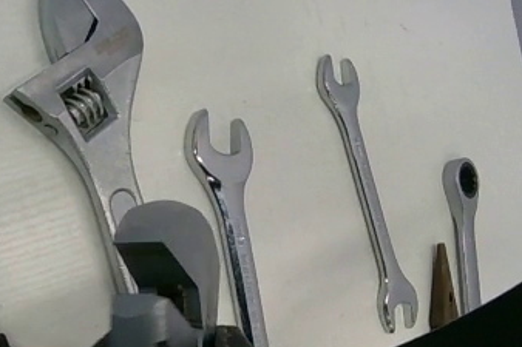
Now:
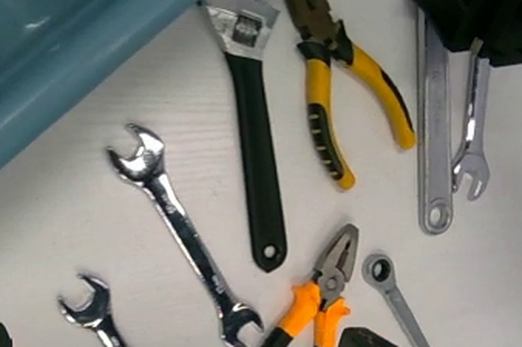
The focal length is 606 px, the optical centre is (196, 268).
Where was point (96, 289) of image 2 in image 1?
out of view
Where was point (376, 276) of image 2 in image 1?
out of view
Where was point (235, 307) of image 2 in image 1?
out of view
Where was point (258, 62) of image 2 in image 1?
out of view
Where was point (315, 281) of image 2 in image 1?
out of view
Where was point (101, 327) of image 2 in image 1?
out of view
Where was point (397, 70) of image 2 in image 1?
out of view
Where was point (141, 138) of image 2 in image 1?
out of view
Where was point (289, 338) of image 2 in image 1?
out of view
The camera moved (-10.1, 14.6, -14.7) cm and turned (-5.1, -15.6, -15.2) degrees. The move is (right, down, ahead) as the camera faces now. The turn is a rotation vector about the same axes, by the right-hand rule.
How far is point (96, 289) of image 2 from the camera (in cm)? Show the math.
Match in image 1: out of view, so can't triangulate
Depth by eye ≈ 34.6 cm
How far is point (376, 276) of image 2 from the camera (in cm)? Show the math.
Match in image 1: out of view, so can't triangulate
Depth by eye ≈ 42.0 cm
